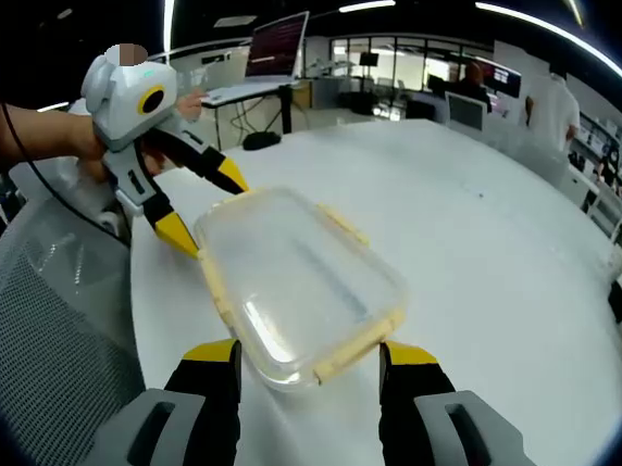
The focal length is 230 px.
> how far is the yellow latch near (355, 344) from the bare white table near (493, 272) in real life
24.1 cm
> Depth reading at the point at (265, 50)?
60.3 cm
> How far does the camera sit from the yellow latch near (355, 344)?
10.9 cm
> Distance of the point at (218, 58) from the lens?
392.3 cm
> Find the depth of the bare white table near (493, 272).
22.5 cm
> How far is the point at (320, 422) from me, looking through this camera?
12.6 cm
> Estimate the distance from the camera to the point at (439, 249).
25.9 cm
